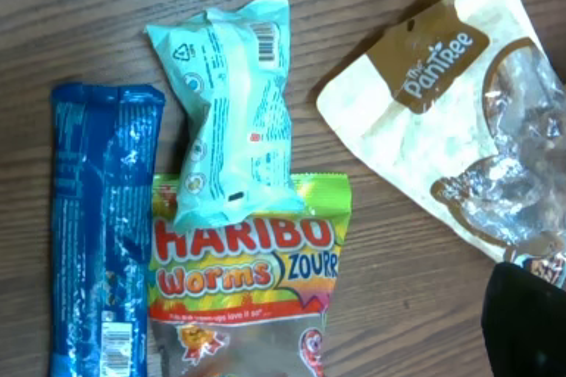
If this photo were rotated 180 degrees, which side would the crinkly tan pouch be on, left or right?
left

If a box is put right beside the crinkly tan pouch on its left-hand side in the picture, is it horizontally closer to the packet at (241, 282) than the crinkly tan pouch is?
yes

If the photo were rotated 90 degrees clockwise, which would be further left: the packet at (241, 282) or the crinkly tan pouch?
the packet

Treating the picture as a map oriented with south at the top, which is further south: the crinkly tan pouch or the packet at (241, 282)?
the crinkly tan pouch

